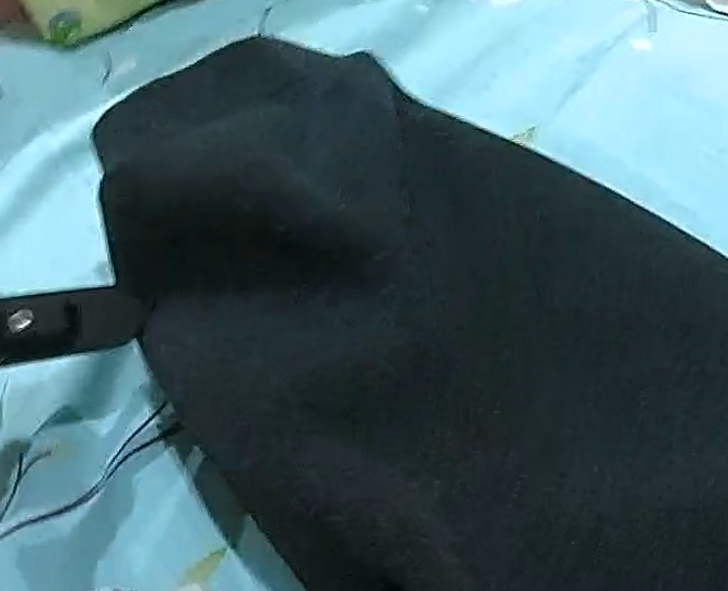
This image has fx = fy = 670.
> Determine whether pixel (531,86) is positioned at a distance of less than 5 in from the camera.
No
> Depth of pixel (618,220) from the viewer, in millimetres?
Approximately 183 mm
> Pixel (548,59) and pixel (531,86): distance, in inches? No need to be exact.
Approximately 1 in
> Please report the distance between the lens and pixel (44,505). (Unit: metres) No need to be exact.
Approximately 0.19 m
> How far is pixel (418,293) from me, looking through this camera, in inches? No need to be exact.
Approximately 7 in
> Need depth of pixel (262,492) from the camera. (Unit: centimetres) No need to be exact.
Approximately 15 cm
